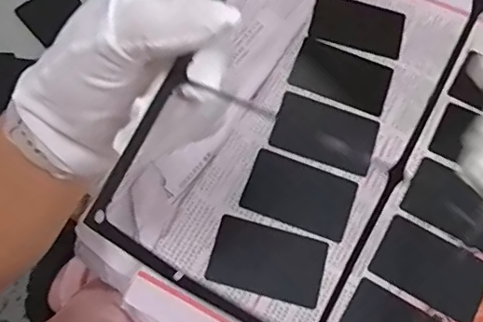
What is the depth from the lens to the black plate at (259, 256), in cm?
40.0
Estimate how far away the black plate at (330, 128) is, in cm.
44.4
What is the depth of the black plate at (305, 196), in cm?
42.3
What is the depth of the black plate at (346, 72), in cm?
46.6
